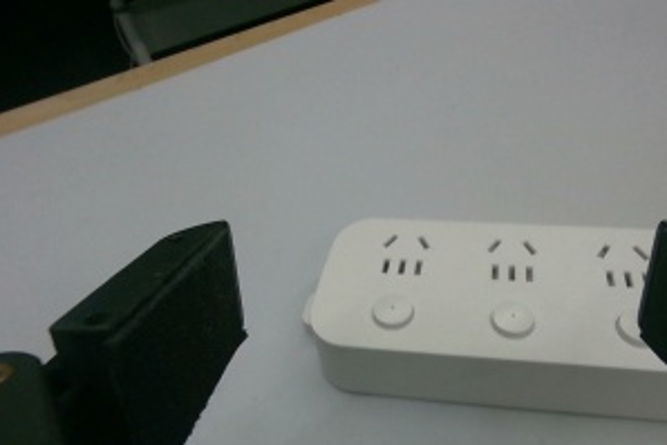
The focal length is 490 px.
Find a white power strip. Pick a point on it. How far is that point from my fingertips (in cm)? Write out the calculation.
Where the fingertips would meet: pixel (429, 247), depth ≈ 10.8 cm
White power strip: pixel (477, 314), depth ≈ 17.4 cm
Ahead = object depth − fingertip depth = 17.4 − 10.8 = 6.6 cm
Right of the fingertips ≈ 2.0 cm
Down from the fingertips ≈ 2.1 cm
Total distance = √(ahead² + right² + down²) = √(6.6² + 2.0² + 2.1²) = 7.2 cm
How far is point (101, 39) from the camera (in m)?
1.45
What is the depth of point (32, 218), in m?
0.29
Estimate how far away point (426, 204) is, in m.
0.27
